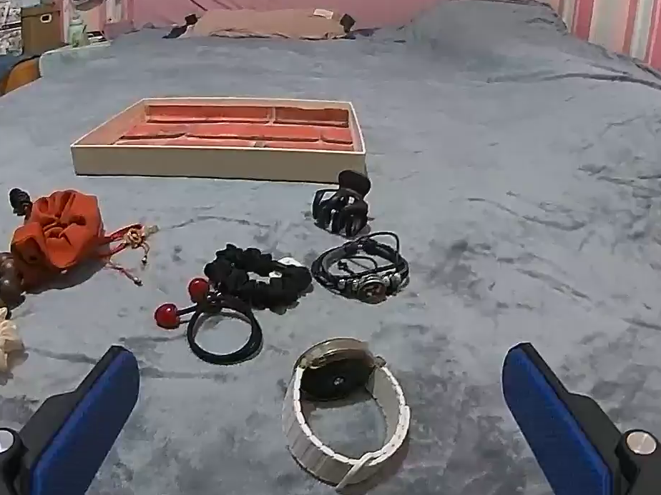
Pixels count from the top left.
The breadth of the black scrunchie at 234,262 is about 67 millimetres.
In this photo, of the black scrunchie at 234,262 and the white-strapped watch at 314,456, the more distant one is the black scrunchie.
